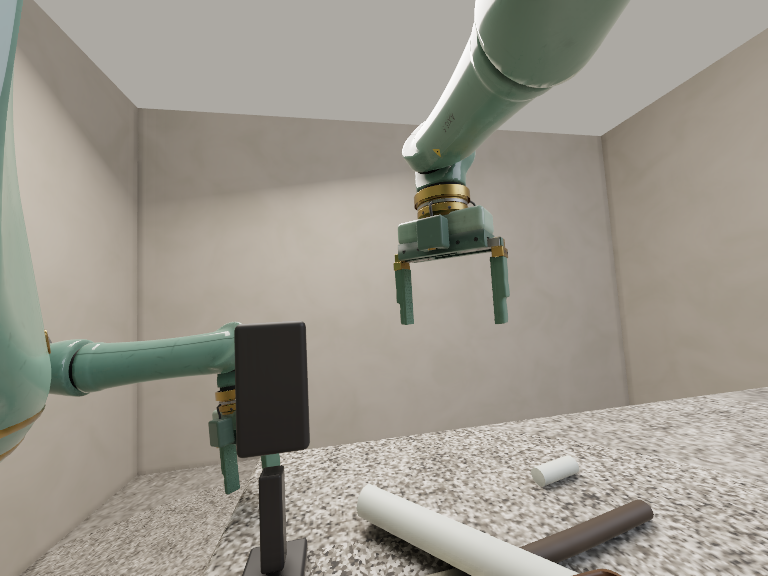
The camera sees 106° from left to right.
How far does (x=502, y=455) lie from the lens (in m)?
0.497

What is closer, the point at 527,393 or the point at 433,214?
the point at 433,214

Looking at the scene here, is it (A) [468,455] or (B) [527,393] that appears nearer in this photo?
(A) [468,455]

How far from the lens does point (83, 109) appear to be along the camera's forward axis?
5.403 feet

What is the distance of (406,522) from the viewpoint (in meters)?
0.309

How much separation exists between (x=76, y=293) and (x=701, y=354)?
4051 mm

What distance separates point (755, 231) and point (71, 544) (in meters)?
4.174

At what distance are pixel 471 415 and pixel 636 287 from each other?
1.853m

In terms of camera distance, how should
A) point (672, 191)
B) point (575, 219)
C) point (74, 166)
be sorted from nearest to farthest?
point (74, 166), point (672, 191), point (575, 219)

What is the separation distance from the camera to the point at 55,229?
1.448m

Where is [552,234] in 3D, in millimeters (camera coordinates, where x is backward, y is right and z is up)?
(-2656, 1547, 491)

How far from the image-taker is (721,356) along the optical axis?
2.018m

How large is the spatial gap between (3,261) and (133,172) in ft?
8.274

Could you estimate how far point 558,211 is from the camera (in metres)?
2.686

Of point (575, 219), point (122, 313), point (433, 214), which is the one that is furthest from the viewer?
point (575, 219)

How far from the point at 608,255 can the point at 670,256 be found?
0.476 meters

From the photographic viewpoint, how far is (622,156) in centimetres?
263.5

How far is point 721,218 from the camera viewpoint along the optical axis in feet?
6.523

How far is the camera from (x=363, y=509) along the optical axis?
0.340m

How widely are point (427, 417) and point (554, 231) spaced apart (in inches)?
79.10

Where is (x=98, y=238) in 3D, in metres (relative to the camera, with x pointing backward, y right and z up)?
(-1.715, -1.692, 0.293)

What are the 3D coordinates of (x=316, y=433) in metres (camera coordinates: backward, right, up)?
(-2.173, -0.507, -1.093)

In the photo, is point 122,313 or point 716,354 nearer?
point 122,313
